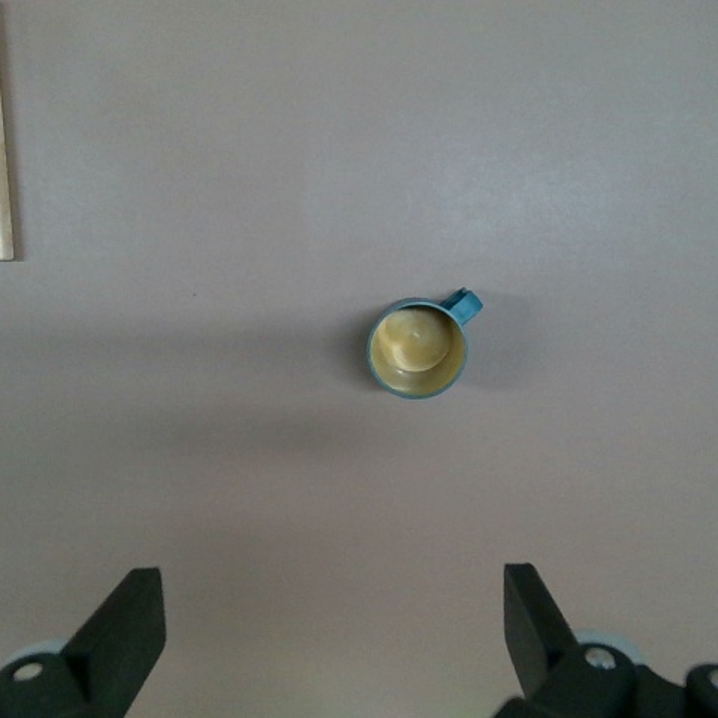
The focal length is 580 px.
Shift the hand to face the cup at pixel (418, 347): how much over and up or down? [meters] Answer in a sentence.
In the plane at right angles to the fingers, the tool must move to align with the cup at pixel (418, 347) by 0.057m right and 0.026m up.

